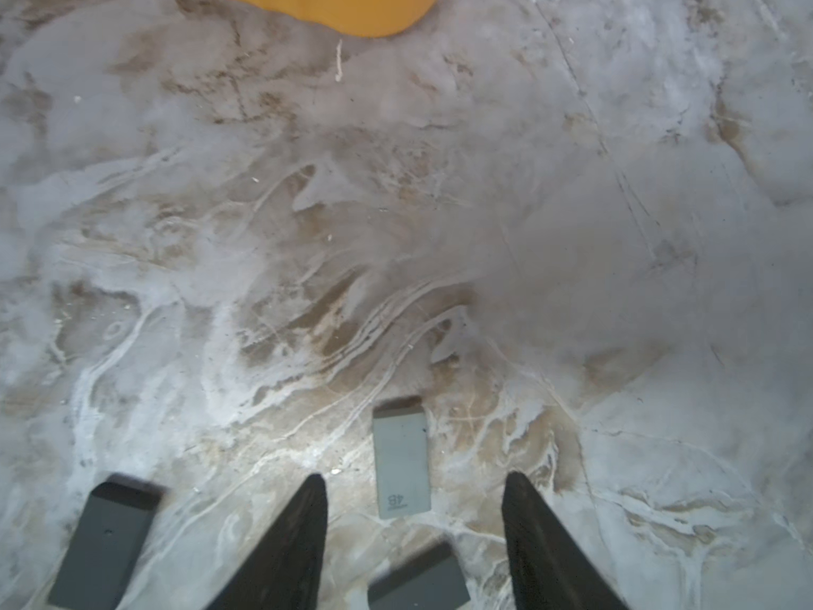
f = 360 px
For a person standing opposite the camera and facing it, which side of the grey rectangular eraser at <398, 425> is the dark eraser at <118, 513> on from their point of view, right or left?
right
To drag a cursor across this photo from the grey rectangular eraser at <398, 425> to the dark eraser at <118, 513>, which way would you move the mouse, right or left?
left
